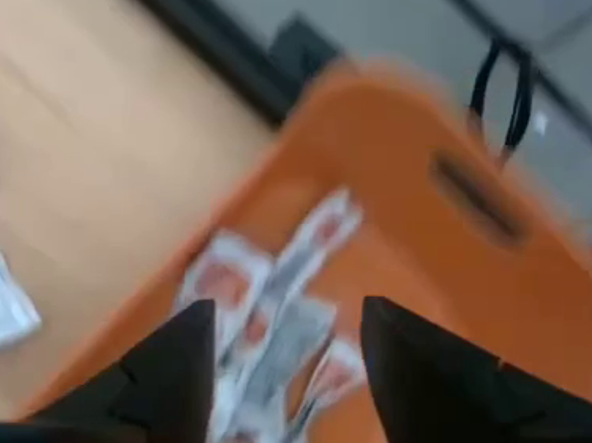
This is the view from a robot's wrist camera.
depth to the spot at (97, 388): 6.2 centimeters
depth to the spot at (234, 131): 23.0 centimeters
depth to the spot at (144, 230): 20.6 centimeters
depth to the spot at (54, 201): 19.5 centimeters
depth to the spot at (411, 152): 19.4 centimeters
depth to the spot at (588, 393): 18.0 centimeters
